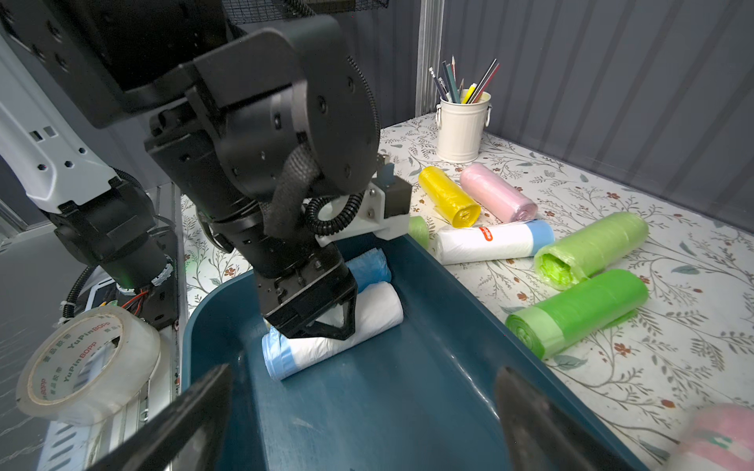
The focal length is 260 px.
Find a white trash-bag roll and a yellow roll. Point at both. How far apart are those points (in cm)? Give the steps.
White trash-bag roll: pixel (291, 355), depth ≈ 25.6 cm
Yellow roll: pixel (456, 207), depth ≈ 40.4 cm
Difference across the image ≈ 25.7 cm
Depth difference = 40.4 - 25.6 = 14.8 cm
Straight-line distance = √(difference across the image² + depth difference²) = √(25.7² + 14.8²) = 29.7 cm
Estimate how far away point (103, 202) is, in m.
0.306
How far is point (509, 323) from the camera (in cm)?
28.0
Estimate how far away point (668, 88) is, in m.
0.404
